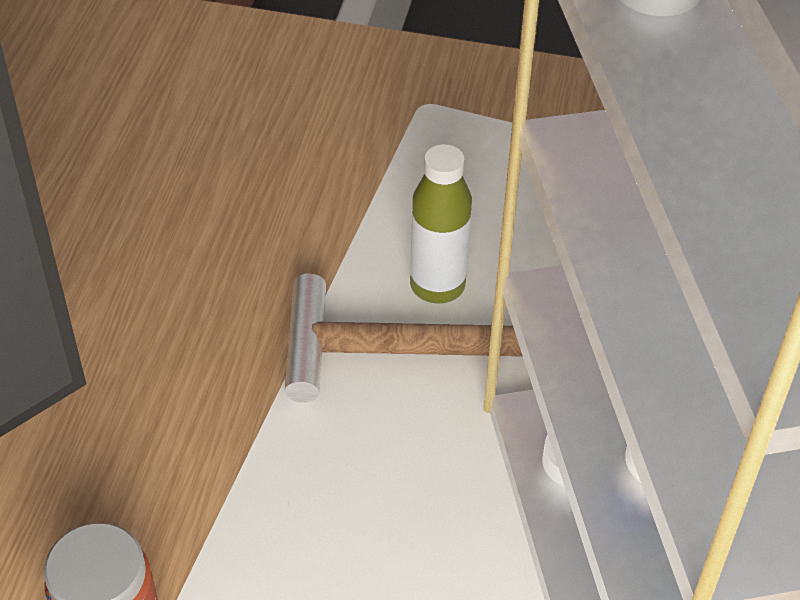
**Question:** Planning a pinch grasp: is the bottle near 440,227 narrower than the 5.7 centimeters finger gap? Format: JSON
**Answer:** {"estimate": true}

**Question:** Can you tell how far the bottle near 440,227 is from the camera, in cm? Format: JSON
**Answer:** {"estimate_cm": 111.8}

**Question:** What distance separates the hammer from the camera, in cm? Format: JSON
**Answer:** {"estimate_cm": 113.4}

